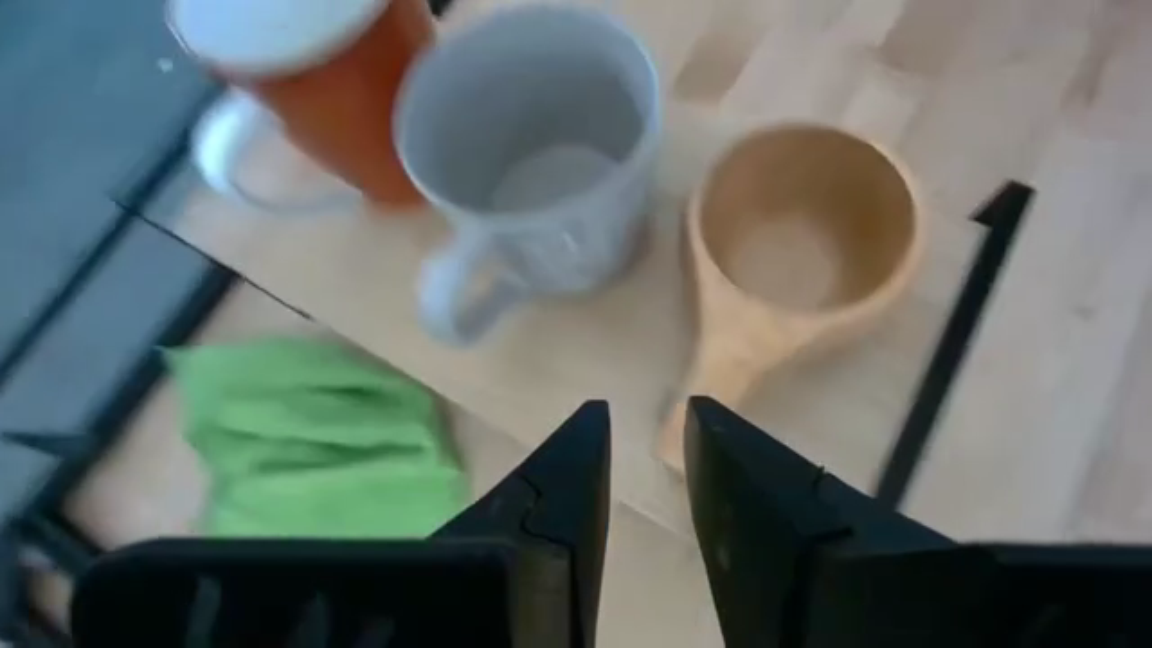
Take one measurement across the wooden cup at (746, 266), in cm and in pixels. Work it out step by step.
Real span: about 7.5 cm
Edges: (693, 196), (810, 350)
Span in the image = sqrt((810 - 693)^2 + (350 - 196)^2) = 193 px
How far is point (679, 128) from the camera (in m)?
0.327
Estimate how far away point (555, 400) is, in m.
0.286
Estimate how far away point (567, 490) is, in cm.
7.0
